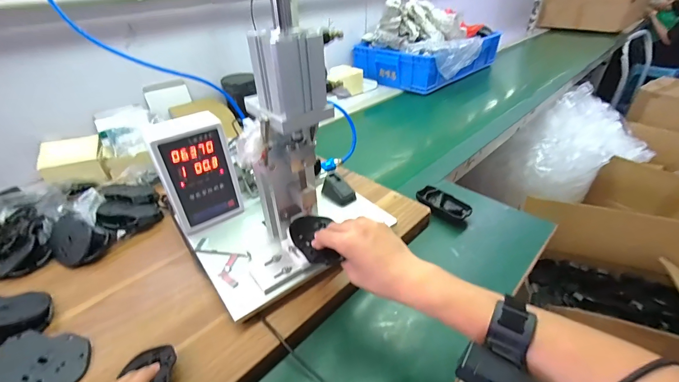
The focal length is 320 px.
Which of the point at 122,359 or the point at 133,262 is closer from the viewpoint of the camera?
the point at 122,359

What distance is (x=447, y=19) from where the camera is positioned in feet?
4.080

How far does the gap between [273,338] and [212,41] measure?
915mm

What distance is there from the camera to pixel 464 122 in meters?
1.356

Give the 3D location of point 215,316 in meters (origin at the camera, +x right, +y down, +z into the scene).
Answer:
(-0.179, 0.182, 0.459)

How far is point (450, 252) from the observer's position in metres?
0.565

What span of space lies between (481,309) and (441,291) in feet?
0.136

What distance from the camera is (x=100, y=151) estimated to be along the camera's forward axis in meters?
0.809

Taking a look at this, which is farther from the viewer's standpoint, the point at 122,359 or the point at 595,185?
the point at 595,185

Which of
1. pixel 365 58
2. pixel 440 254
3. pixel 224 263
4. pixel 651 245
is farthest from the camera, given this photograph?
pixel 365 58

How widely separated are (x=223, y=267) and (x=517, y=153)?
1.168 metres

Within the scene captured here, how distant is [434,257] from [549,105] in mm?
1016

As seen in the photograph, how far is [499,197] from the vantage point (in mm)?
1265

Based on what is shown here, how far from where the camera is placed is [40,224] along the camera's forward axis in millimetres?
579

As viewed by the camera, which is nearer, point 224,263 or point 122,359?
point 122,359

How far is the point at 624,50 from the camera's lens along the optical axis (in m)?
1.787

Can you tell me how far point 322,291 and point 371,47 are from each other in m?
1.191

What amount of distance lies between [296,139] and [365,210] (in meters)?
0.233

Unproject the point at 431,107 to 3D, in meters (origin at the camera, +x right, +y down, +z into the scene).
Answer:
(0.370, -0.338, 1.283)

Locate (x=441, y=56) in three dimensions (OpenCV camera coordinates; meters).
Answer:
(0.373, -0.492, 1.161)

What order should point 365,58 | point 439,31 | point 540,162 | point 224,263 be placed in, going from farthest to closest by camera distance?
point 365,58 > point 439,31 > point 540,162 > point 224,263

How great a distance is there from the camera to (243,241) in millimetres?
529

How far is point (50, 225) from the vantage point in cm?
59.3
